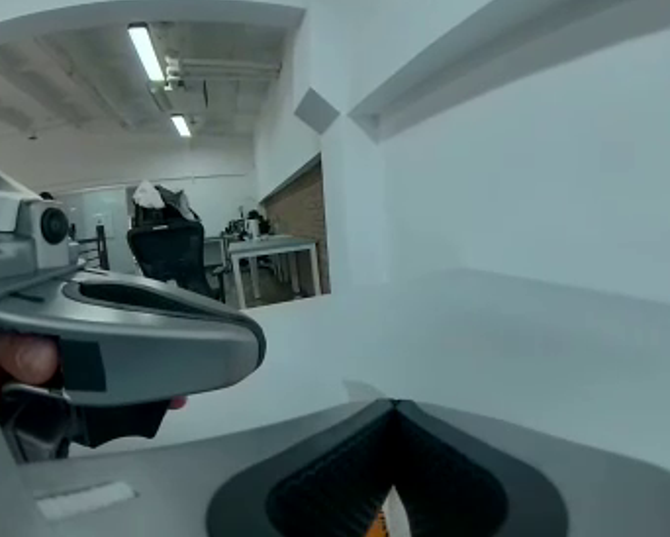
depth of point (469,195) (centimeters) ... 90.3
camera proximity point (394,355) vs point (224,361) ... point (224,361)
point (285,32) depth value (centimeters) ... 291.7
